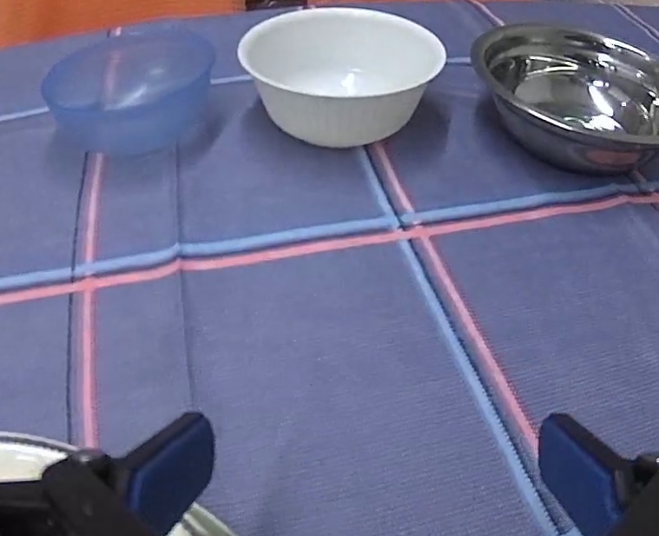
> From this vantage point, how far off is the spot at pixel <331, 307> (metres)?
0.271 m
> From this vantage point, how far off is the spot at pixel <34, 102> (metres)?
0.393 m
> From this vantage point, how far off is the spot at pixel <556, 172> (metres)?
0.346 m
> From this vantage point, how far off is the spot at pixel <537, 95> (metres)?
0.375 m
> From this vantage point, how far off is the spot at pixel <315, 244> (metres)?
0.299 m
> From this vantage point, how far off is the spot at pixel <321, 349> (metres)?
0.256 m
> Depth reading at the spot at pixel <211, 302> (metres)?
0.273 m
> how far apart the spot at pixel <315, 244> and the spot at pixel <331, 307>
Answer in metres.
0.040 m
